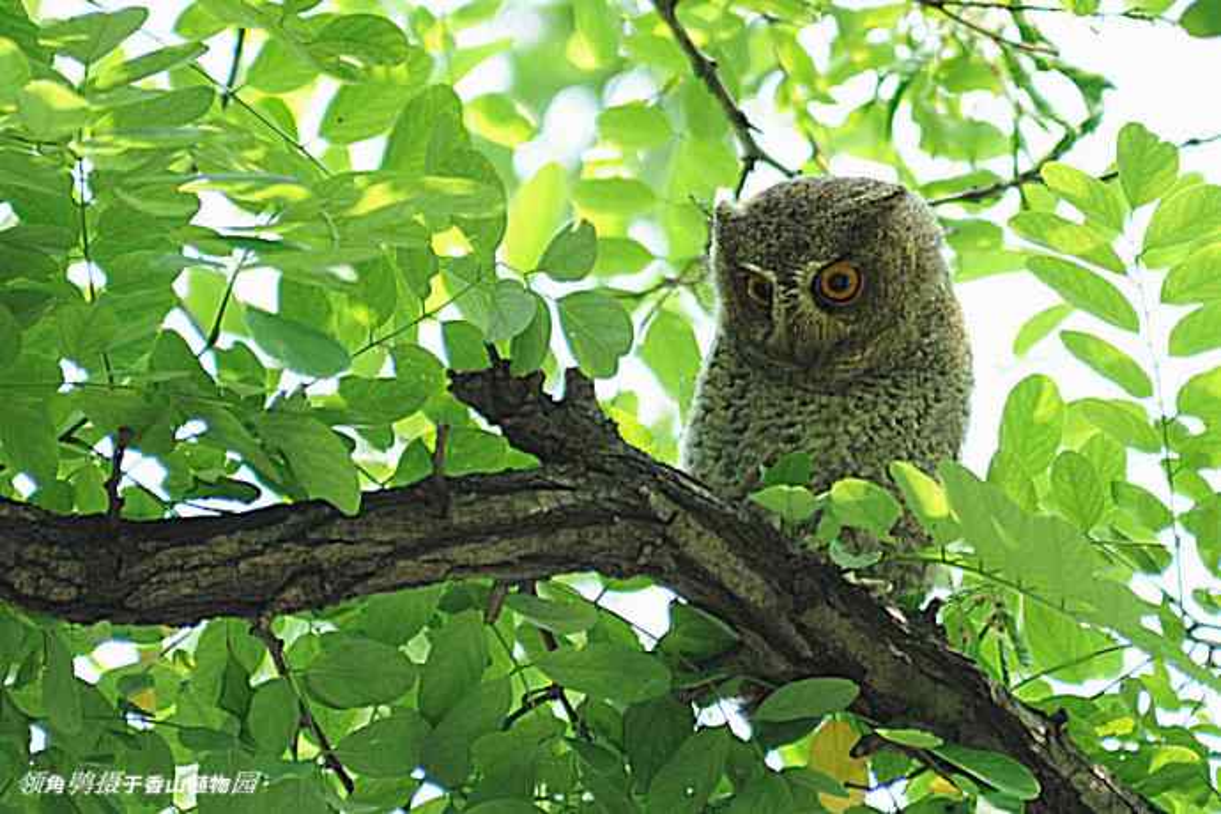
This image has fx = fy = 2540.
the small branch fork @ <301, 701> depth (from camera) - 0.978 m
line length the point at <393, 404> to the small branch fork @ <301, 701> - 0.120 m
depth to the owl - 1.221 m
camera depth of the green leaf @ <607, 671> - 0.966 m
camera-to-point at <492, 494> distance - 0.978 m
